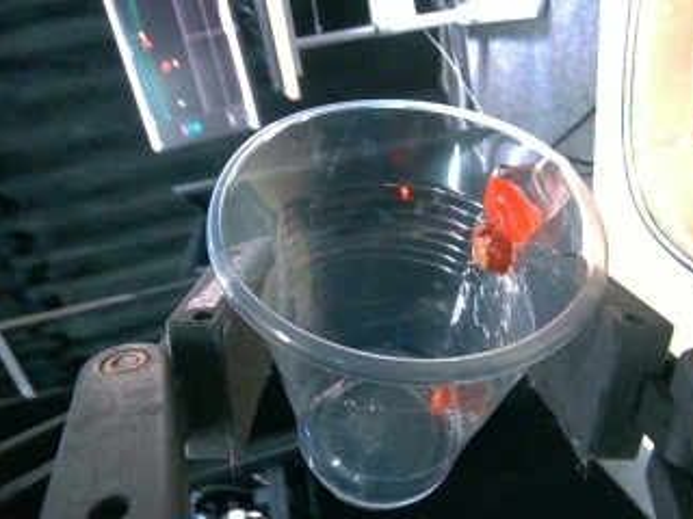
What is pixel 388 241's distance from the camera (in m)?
0.142

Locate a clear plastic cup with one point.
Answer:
(403,293)

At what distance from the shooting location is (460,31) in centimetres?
172.1

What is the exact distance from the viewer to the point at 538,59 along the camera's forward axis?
4.383 ft

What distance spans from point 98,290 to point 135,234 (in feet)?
1.077

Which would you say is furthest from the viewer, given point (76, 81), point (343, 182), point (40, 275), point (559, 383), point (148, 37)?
point (40, 275)

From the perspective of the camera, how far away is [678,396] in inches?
2.62

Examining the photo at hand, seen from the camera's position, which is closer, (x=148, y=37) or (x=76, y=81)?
(x=148, y=37)

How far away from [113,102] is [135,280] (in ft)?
2.466

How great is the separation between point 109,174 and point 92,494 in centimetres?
210.1

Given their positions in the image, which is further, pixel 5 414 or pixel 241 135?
pixel 241 135

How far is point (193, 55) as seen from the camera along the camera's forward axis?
1.458 metres

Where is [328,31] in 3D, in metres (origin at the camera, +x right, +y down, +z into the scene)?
(-0.063, -0.795, 1.622)

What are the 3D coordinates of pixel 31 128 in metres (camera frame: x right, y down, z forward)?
(-1.215, -0.506, 1.804)

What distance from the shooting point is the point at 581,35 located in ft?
3.760

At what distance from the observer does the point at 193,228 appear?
79.39 inches

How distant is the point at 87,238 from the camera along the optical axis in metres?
1.988

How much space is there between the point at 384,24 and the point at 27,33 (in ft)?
4.214
